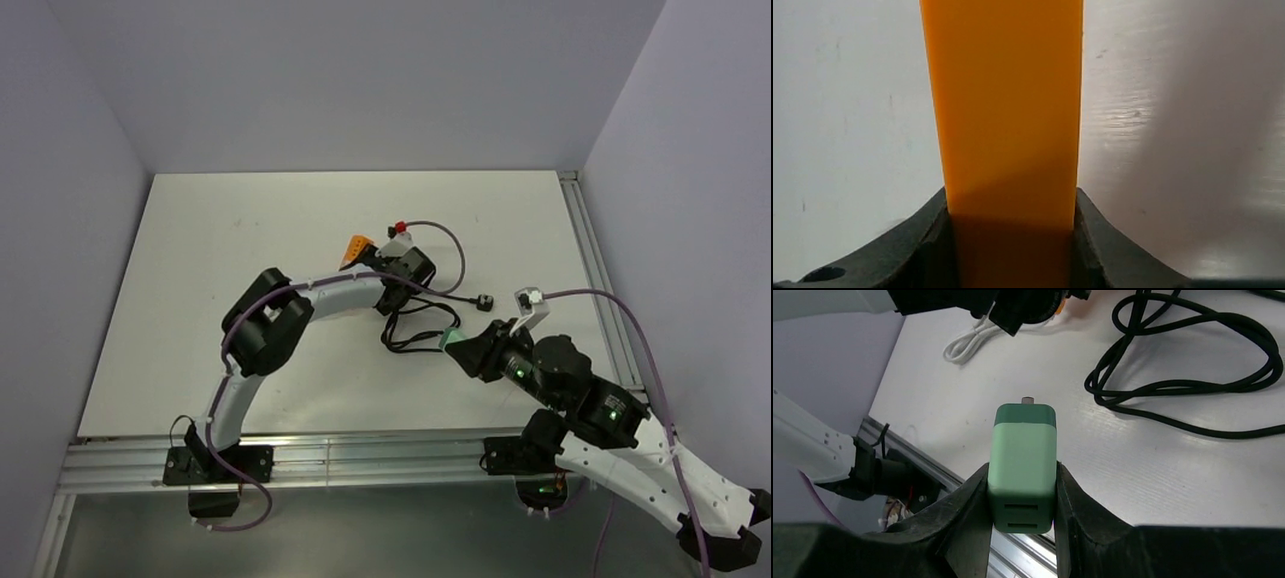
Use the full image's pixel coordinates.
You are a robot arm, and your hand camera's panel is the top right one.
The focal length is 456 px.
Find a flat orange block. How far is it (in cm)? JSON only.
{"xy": [1003, 56], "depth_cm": 8.8}
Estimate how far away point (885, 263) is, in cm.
8.2
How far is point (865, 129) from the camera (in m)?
0.318
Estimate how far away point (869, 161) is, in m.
0.316
